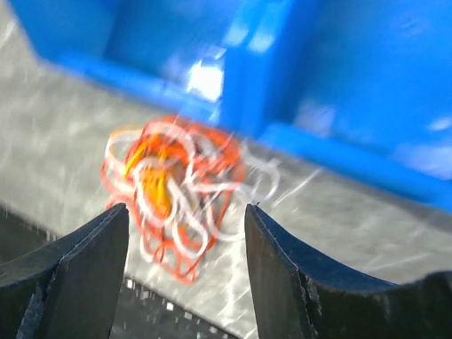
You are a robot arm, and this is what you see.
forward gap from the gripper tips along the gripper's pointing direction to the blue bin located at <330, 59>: 14cm
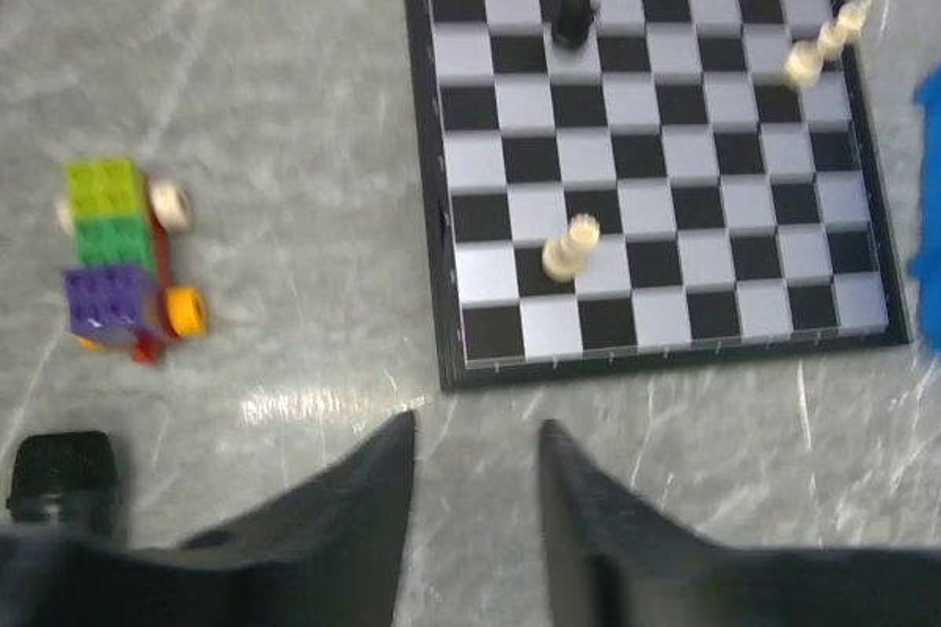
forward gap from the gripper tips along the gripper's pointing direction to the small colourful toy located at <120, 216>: 17cm
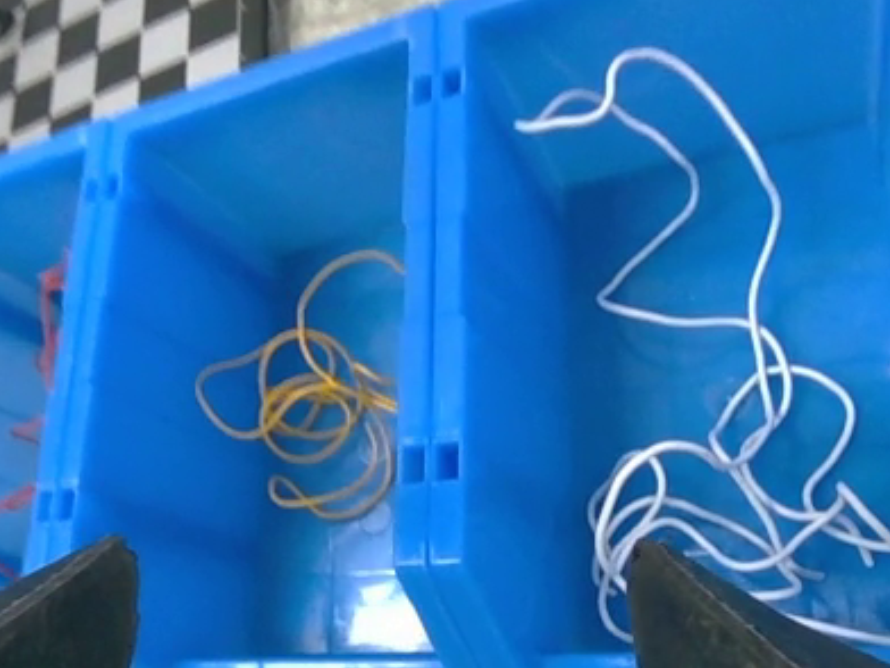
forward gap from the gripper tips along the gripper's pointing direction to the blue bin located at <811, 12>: 22cm
